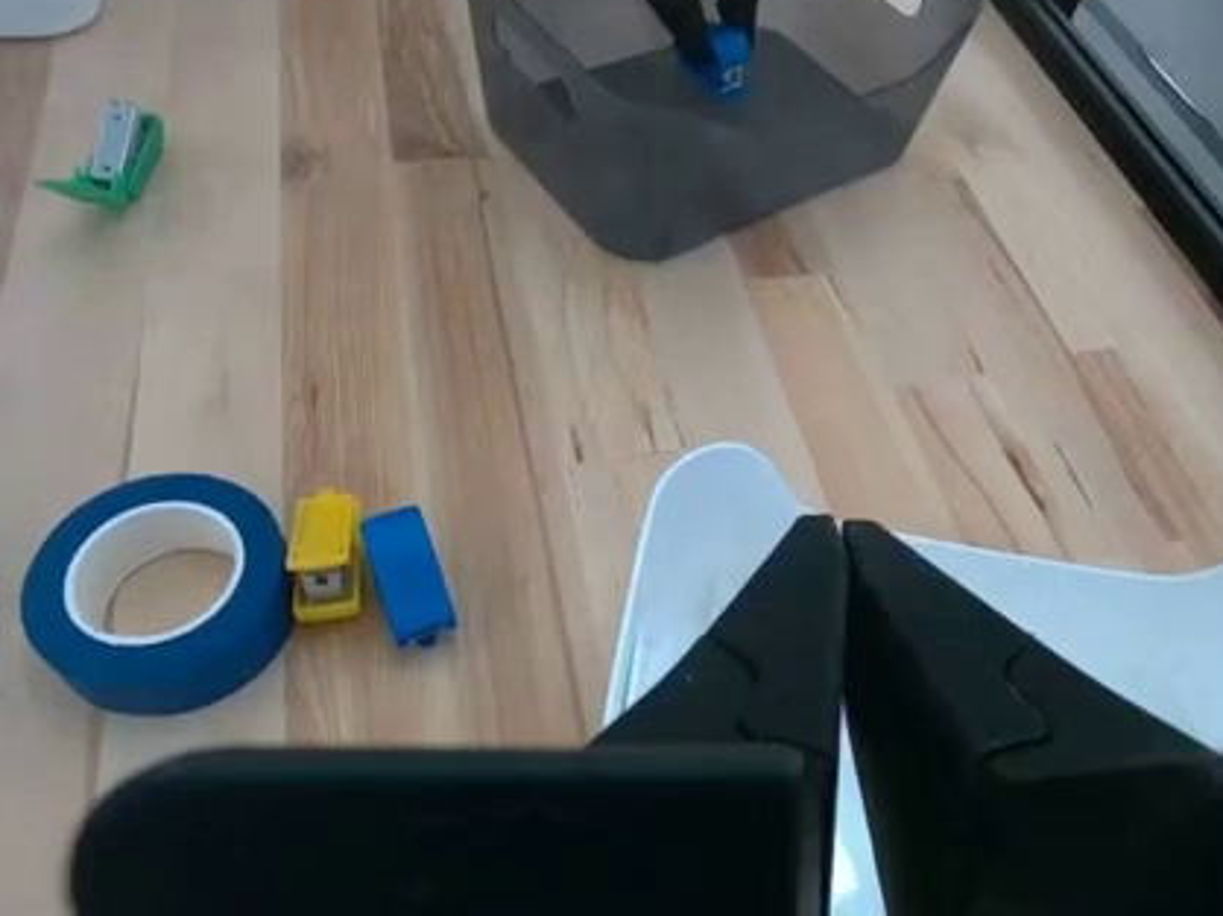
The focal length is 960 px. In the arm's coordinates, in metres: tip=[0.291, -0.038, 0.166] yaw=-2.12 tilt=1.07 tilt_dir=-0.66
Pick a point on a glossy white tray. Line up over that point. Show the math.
Glossy white tray: pixel (1189, 639)
Spot straight below the gripper: (656, 911)
Error right in the picture ≈ 0.148 m
Error up in the picture ≈ 0.070 m
Picture right, in the arm's axes = (cos(yaw), sin(yaw)) = (cos(-2.12), sin(-2.12)) = (-0.522, -0.853)
Picture up, in the arm's axes = (-sin(yaw), cos(yaw)) = (0.853, -0.522)
Move = error right × picture right + error up × picture up = 0.148 × (-0.522, -0.853) + 0.070 × (0.853, -0.522) = (-0.018, -0.163) m
New position = tip + move = (0.291, -0.038) + (-0.018, -0.163) = (0.273, -0.201) m
Length of the move = √((-0.018)² + (-0.163)²) = 0.164 m
Already lined up (within 0.02 m)? 0.164 ≥ 0.02, so no
